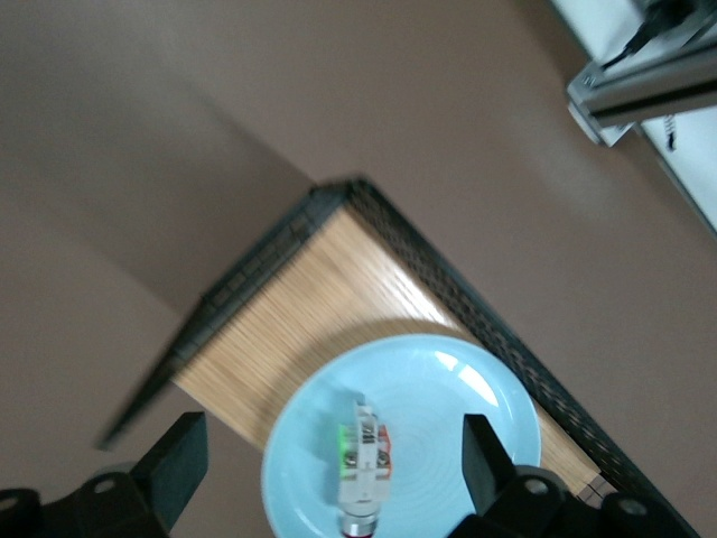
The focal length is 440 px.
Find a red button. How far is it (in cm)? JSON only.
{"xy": [364, 466], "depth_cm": 27.5}
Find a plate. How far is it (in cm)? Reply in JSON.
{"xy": [448, 392], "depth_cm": 28.5}
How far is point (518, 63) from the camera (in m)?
0.42
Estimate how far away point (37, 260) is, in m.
0.38
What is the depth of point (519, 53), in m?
0.41
